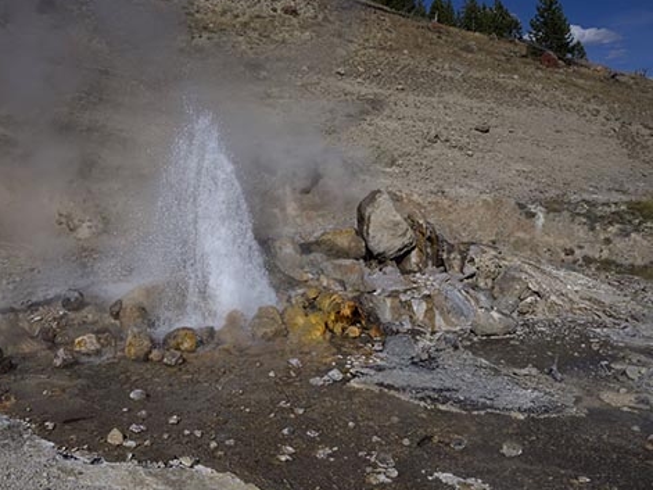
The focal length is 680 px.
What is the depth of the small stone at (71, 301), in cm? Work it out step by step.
Opposite edges: (60, 300), (85, 300)
True span: about 23.0 cm
Span in the image = 85 - 60 = 25 px
Distance from the camera = focal length * true span / span in the image = 680 * 23.0 / 25 = 625.6 cm
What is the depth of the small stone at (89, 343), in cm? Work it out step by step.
Opposite edges: (72, 346), (101, 346)
True span: about 25.3 cm
Span in the image = 101 - 72 = 29 px
Distance from the camera = focal length * true span / span in the image = 680 * 25.3 / 29 = 593.2 cm
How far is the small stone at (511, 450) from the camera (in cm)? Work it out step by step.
Opposite edges: (499, 450), (523, 450)
True span: about 15.3 cm
Span in the image = 523 - 499 = 24 px
Distance from the camera = focal length * true span / span in the image = 680 * 15.3 / 24 = 433.5 cm
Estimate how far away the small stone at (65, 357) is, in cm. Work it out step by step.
Opposite edges: (53, 358), (76, 358)
True span: about 19.3 cm
Span in the image = 76 - 53 = 23 px
Distance from the camera = focal length * true span / span in the image = 680 * 19.3 / 23 = 570.6 cm
